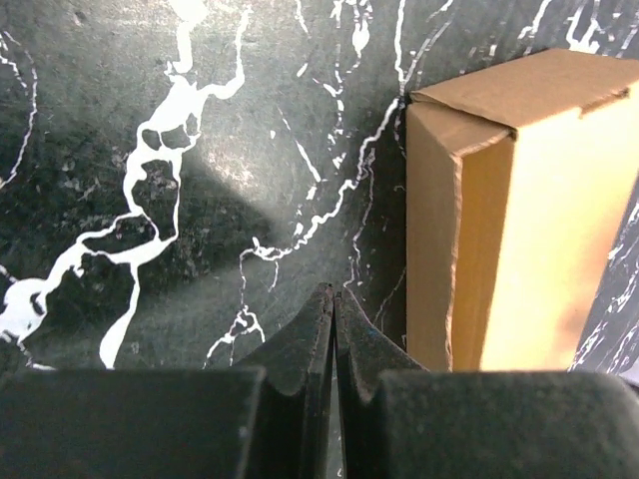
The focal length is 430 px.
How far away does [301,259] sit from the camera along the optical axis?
0.172 meters

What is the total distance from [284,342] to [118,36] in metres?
0.084

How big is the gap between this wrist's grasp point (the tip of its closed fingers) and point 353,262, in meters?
0.043

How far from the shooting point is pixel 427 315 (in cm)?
19.2

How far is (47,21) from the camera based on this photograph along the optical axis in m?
0.099

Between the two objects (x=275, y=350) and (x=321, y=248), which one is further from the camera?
(x=321, y=248)

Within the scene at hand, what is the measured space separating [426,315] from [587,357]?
385 millimetres

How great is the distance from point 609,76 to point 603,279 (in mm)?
287

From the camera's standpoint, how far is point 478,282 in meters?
0.162

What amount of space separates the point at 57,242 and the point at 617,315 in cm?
53.2

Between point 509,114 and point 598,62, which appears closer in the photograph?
point 509,114

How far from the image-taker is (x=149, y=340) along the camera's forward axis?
152 mm

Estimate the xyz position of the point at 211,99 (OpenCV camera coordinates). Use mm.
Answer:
(-31, -40, 126)

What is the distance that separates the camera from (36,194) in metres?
0.114

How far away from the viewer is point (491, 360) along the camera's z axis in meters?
0.187

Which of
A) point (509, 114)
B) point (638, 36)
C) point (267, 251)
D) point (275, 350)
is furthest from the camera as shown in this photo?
point (638, 36)

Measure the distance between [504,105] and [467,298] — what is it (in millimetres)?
74

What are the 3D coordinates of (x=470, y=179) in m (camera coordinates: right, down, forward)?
(0.052, -0.021, 0.146)

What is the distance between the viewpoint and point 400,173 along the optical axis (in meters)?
0.180

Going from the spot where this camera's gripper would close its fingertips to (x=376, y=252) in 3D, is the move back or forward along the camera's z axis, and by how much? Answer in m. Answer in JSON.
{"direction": "forward", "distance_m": 0.045}

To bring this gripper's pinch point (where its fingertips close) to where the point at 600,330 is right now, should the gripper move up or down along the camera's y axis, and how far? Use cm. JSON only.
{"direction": "down", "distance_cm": 8.0}

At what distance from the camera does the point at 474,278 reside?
162 millimetres

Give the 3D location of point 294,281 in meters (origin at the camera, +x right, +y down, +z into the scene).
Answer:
(-0.010, 0.017, 0.175)

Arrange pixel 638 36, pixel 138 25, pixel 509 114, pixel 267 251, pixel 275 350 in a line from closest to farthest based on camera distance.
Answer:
pixel 275 350 → pixel 138 25 → pixel 509 114 → pixel 267 251 → pixel 638 36

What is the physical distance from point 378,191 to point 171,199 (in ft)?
0.273

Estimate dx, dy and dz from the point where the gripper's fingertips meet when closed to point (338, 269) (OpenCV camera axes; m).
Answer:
(0.004, -0.006, 0.037)

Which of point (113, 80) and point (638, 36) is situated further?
point (638, 36)
